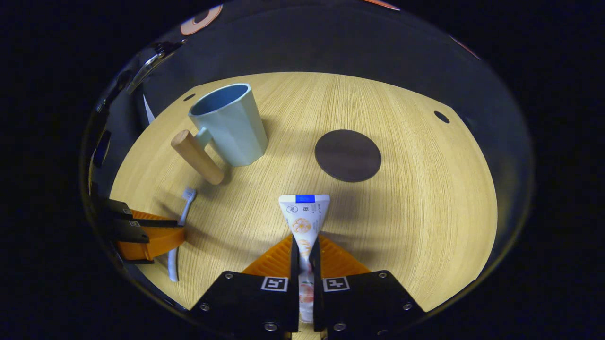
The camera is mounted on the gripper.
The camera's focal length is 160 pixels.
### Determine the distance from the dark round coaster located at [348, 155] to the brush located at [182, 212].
240 mm

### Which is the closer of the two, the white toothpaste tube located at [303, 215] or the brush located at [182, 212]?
the white toothpaste tube

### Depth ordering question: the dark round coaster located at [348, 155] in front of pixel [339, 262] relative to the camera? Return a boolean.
false

